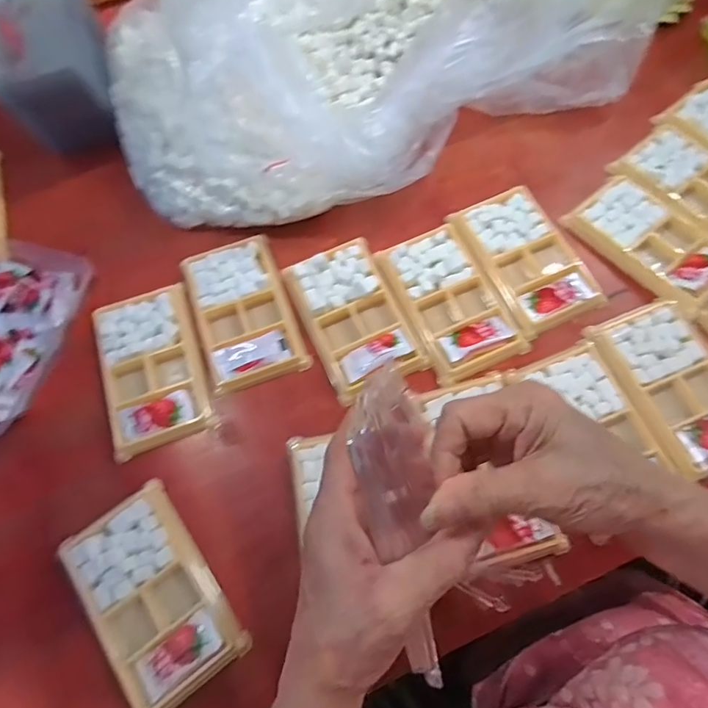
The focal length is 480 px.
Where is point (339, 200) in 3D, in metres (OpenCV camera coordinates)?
(-0.012, -0.136, 0.425)

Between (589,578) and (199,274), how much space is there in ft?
1.263

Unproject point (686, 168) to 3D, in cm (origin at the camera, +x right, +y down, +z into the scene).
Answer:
(31.1, -17.3, 43.3)

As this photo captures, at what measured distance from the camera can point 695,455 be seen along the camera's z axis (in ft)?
1.106

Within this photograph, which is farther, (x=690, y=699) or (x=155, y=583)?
(x=155, y=583)

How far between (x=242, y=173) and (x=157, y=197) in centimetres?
9.0

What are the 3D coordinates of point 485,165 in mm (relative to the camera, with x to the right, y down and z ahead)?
(131, -188, 472)

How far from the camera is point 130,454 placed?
38.0cm

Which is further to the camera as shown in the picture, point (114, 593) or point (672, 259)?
point (672, 259)

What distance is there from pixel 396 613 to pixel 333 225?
1.173 feet

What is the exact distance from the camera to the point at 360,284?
41.0 centimetres

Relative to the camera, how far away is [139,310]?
416 millimetres

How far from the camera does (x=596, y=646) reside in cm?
35.3

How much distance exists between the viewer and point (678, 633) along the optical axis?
309mm

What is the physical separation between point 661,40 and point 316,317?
1.676 ft

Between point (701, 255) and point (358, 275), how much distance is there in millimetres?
300

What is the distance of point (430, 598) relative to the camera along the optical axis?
8.11 inches

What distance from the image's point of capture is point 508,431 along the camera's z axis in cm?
22.5

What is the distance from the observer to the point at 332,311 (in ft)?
1.325

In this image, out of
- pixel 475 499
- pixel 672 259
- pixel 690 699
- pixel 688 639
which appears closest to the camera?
pixel 475 499

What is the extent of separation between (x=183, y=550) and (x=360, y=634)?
19.3 centimetres

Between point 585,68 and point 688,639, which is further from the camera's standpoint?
point 585,68

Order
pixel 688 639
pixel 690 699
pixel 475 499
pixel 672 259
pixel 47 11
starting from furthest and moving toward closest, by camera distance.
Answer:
pixel 47 11 > pixel 672 259 > pixel 688 639 > pixel 690 699 > pixel 475 499
